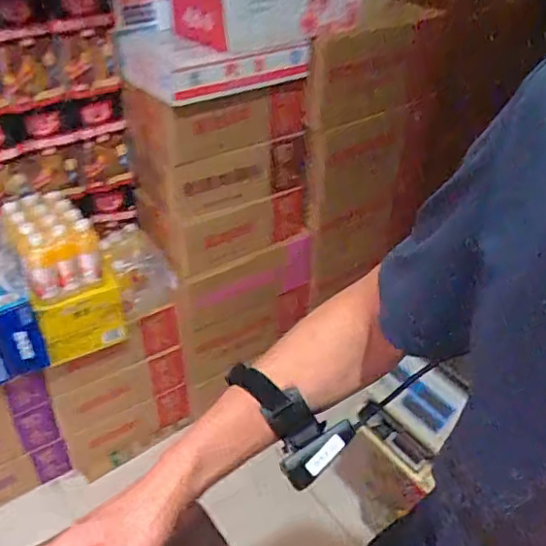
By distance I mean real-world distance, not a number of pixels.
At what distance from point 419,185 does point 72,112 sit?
99.1 centimetres

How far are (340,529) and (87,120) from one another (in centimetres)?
116.1

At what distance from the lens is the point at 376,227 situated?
1714 mm

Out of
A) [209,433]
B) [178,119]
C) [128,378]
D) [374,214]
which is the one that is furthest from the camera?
[374,214]

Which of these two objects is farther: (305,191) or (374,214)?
(374,214)

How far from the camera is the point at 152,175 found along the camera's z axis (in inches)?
55.03

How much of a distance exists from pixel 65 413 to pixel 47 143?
0.675 metres

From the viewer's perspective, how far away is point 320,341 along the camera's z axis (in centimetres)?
47.7

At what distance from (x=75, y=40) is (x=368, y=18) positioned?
66.0 centimetres

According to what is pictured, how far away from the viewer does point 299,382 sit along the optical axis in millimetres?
476

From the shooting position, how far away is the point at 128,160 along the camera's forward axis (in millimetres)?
1400

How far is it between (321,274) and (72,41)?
90.0 cm

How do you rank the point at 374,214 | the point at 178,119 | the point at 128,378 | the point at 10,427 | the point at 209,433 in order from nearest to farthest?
the point at 209,433
the point at 178,119
the point at 10,427
the point at 128,378
the point at 374,214

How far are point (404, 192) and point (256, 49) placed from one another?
674mm

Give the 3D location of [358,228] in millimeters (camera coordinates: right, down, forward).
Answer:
(244, -127, 1687)

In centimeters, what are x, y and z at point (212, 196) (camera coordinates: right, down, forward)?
(-14.5, -18.3, 137.7)

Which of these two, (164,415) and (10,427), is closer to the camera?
(10,427)

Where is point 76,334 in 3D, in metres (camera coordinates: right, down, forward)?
(-0.460, 0.143, 1.306)

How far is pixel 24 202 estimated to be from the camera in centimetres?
126.8

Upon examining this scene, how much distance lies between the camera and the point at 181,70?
1172 millimetres

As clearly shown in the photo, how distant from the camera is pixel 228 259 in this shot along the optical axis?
1471 mm

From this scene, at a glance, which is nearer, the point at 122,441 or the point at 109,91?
the point at 109,91

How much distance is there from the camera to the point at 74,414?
1445 mm
